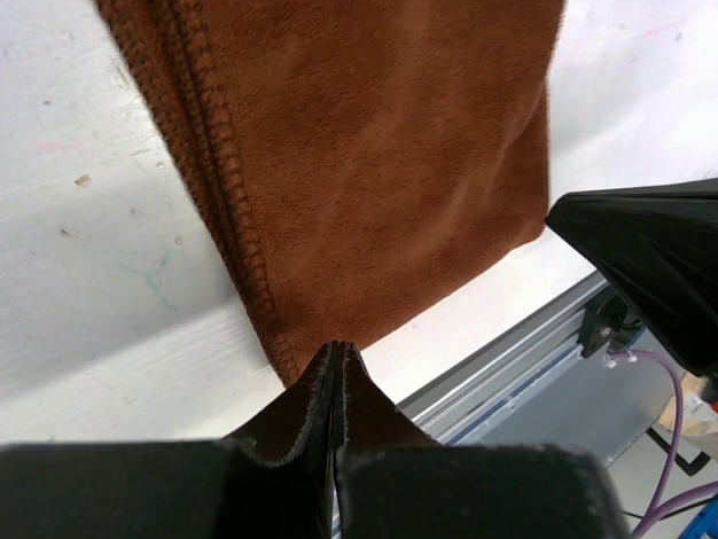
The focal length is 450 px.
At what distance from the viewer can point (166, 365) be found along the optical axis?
0.161 m

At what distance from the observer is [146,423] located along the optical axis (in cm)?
16.9

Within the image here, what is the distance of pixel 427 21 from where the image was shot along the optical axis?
0.144 m

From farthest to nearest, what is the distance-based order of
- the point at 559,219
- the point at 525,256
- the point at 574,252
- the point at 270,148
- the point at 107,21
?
the point at 574,252
the point at 525,256
the point at 559,219
the point at 270,148
the point at 107,21

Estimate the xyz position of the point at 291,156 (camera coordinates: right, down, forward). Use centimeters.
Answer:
(-2.0, -3.5, 13.7)

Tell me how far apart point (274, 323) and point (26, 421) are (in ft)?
0.271

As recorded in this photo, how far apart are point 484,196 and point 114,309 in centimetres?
15.2

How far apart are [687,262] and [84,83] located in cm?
18.8

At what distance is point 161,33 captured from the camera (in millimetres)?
108

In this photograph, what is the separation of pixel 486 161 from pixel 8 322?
0.574 feet

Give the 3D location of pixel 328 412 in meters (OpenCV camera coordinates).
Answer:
(-0.006, 0.029, 0.089)

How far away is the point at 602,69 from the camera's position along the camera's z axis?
22.1 centimetres

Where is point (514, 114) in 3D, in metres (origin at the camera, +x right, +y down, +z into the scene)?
(0.065, -0.065, 0.185)

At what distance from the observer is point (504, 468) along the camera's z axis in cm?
3.2

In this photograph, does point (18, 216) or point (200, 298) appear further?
point (200, 298)

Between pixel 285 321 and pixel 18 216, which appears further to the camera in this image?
pixel 285 321

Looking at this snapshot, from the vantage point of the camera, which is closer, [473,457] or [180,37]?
[473,457]

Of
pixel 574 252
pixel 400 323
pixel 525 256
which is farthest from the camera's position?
pixel 574 252

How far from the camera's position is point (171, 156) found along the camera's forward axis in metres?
0.125

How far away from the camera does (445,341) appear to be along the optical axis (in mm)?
265

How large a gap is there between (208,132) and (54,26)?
0.127 feet

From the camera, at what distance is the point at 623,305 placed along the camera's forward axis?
38.1 centimetres

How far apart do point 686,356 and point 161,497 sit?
0.180 meters
